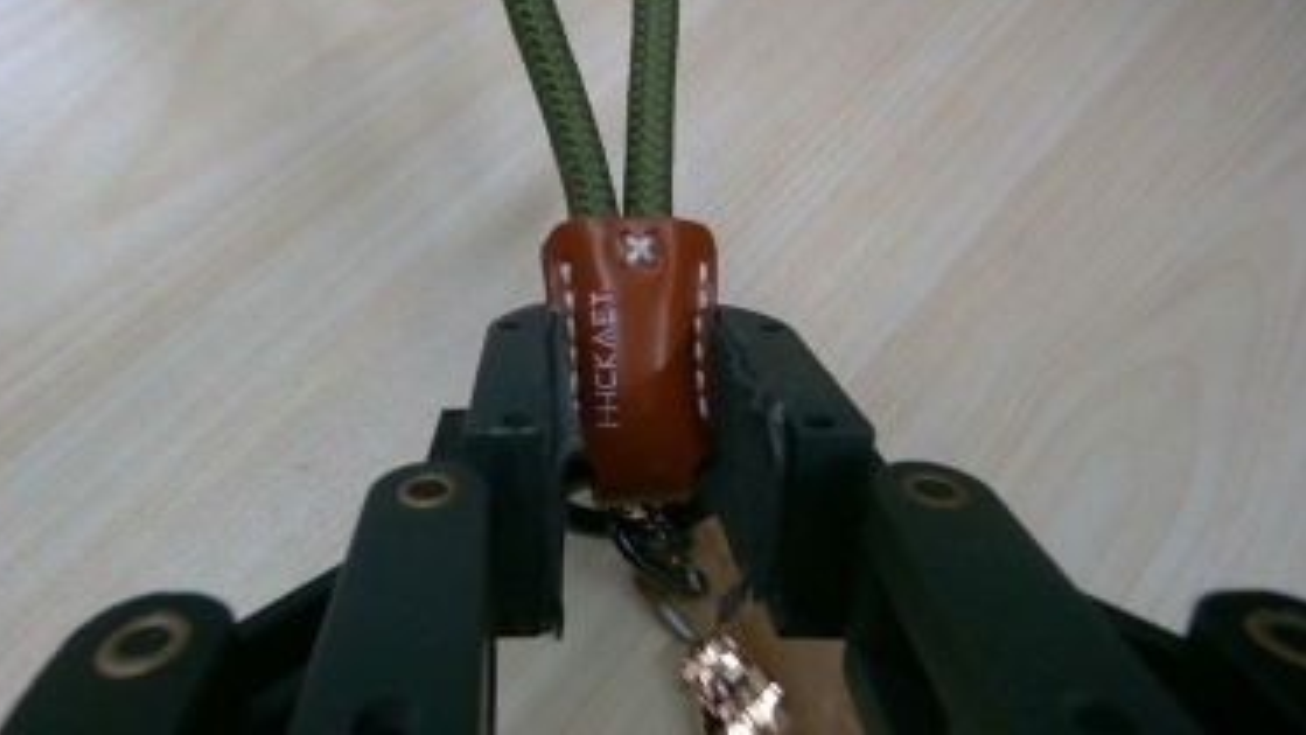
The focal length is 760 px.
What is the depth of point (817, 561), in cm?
7.7
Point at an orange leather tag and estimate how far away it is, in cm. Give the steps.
Position in the image: (628, 264)
Edge pixels: (630, 218), (630, 502)
Apparent size = 502 - 218 = 284 px
Physical size ≈ 3.6 cm
Depth = focal length · physical size / apparent size = 760 · 3.6 / 284 = 9.6 cm
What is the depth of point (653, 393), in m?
0.097
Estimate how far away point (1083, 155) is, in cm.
17.0
